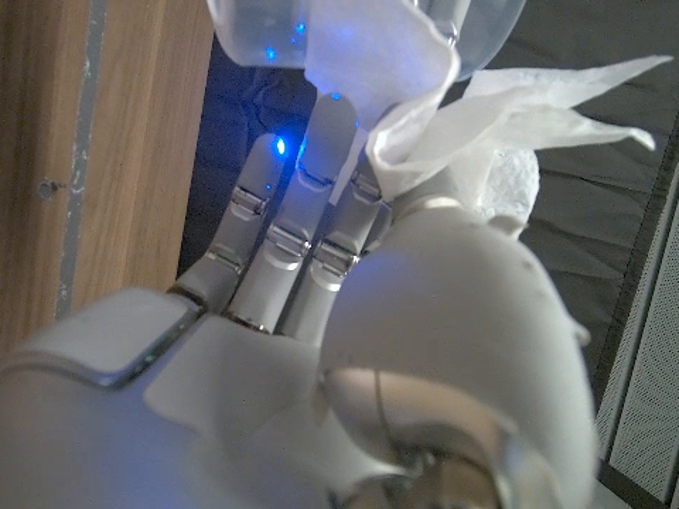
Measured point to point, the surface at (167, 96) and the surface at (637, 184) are 80.1 centimeters apart.
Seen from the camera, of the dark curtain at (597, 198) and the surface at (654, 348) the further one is the surface at (654, 348).
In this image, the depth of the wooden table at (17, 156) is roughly 18.7 centimeters.
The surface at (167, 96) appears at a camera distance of 37.3 centimeters.
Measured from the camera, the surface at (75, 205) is 24.4 centimeters away.
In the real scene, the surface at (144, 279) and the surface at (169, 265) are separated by 7.4 centimeters, point to point.
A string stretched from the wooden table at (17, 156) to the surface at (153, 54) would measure 19.6 centimeters.
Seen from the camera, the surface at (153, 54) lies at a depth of 32.6 centimeters.
